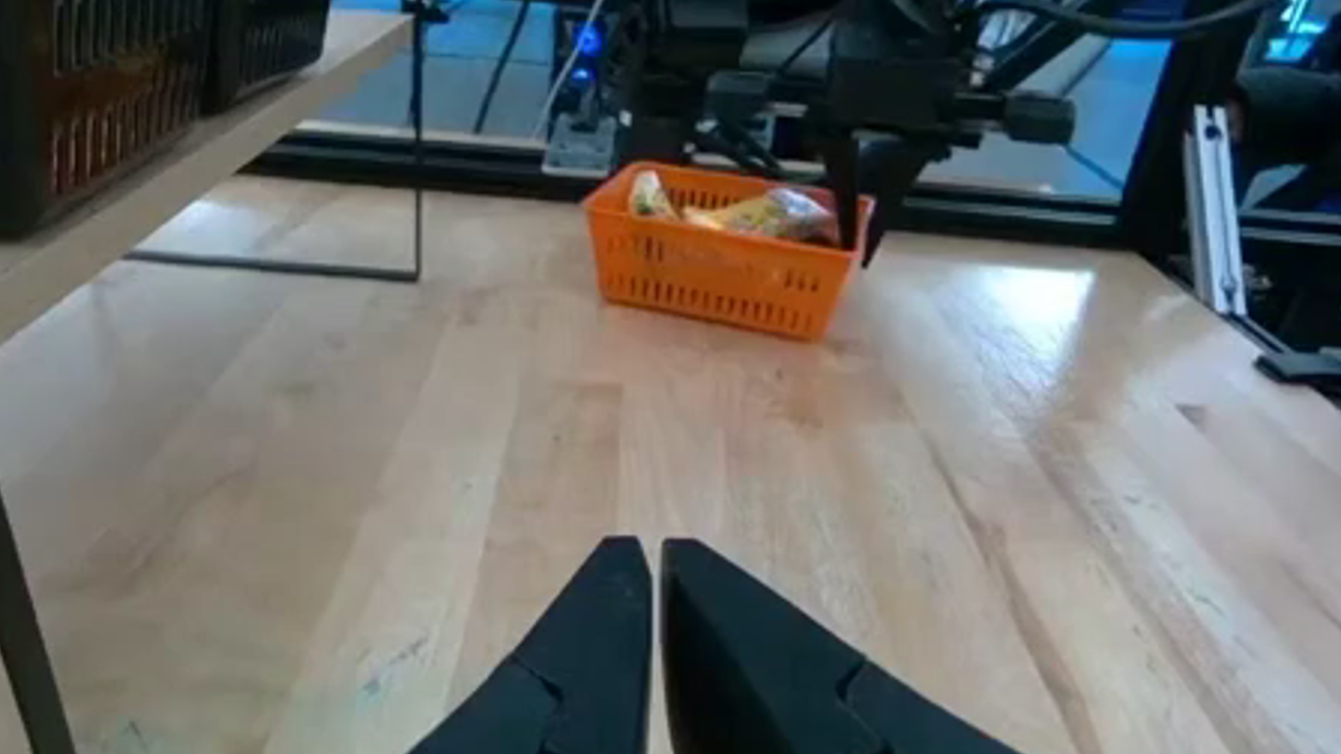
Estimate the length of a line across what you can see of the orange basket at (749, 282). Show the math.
Physical size ~ 13.8 cm
Edges: (590, 221), (848, 272)
Size in the image = sqrt((848 - 590)**2 + (272 - 221)**2) = 263 px
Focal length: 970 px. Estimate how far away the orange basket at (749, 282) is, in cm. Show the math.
Distance = focal length * physical size / size in the image = 970 * 13.8 / 263 = 50.9 cm
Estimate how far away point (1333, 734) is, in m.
0.299
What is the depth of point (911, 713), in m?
0.067
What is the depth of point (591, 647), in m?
0.077
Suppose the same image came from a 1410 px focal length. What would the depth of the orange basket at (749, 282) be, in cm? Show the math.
Distance = focal length * physical size / size in the image = 1410 * 13.8 / 263 = 74.0 cm
